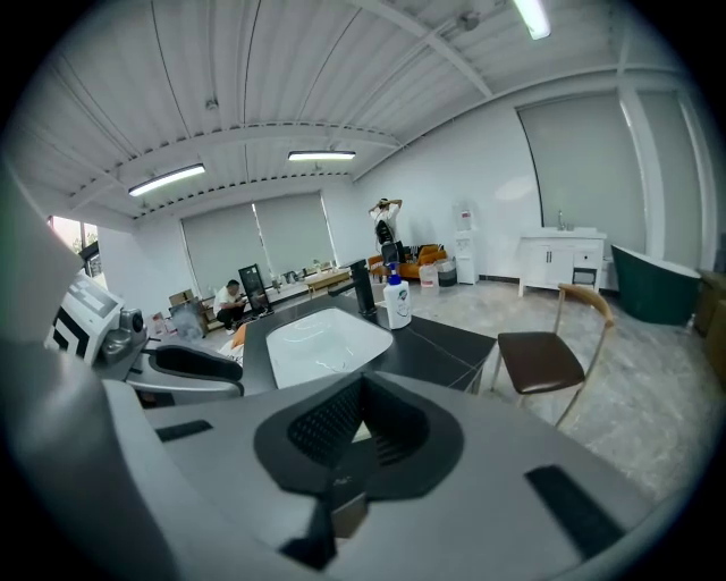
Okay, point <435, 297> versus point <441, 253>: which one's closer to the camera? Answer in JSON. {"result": "point <435, 297>"}
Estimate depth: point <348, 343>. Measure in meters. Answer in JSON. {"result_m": 0.59}
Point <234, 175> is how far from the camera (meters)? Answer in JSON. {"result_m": 2.43}
